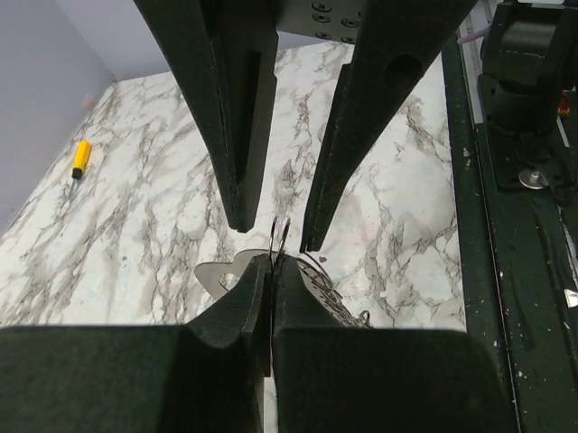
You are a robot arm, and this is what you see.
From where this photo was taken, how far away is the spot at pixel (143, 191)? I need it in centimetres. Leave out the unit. 55.1
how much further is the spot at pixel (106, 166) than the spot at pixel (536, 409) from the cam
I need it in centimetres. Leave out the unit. 35.8
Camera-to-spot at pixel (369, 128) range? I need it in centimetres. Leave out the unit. 9.2
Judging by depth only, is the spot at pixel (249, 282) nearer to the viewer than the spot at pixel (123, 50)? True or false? True.
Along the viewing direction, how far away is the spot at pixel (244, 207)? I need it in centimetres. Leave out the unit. 12.8
